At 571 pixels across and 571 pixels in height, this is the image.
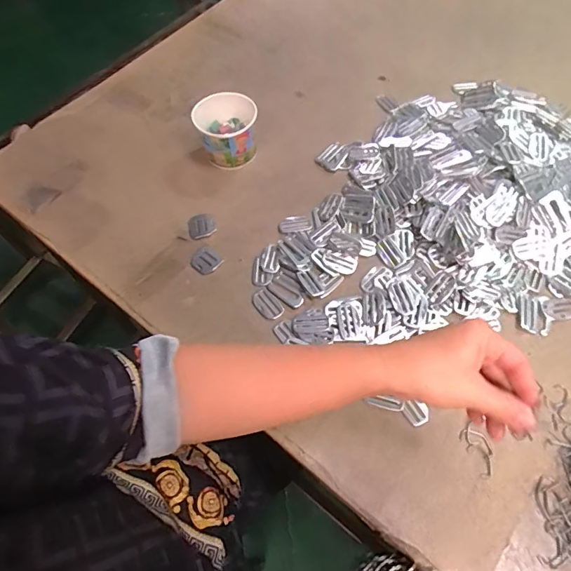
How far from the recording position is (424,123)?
69.9cm

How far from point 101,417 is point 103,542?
8.7 centimetres

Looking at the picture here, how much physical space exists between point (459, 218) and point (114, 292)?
46.8 centimetres

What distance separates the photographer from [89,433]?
28.6cm

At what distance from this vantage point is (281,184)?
65.8cm

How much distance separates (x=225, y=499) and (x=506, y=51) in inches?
35.02

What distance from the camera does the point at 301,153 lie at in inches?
27.65

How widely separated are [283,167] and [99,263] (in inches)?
12.25

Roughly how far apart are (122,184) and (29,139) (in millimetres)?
220

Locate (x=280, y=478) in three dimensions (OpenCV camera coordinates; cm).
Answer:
(-0.9, 33.5, 75.3)

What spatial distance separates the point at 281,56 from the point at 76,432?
70.0 centimetres

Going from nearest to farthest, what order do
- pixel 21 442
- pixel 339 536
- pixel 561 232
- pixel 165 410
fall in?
pixel 21 442 < pixel 165 410 < pixel 561 232 < pixel 339 536

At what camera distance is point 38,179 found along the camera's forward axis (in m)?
0.694

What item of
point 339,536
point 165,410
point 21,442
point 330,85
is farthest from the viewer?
point 339,536

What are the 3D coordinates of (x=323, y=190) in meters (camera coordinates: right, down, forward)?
(0.056, -0.141, 0.646)

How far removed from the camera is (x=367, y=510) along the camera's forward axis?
43.8cm

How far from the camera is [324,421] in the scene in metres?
0.487

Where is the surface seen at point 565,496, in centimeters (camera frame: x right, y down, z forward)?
(27.8, 21.0, 43.2)

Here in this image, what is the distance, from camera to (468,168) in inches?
24.01

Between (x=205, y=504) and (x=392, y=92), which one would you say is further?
(x=392, y=92)

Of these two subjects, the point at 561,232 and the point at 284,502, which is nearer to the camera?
the point at 561,232

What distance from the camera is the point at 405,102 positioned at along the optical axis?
752mm

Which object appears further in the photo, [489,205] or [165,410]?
[489,205]
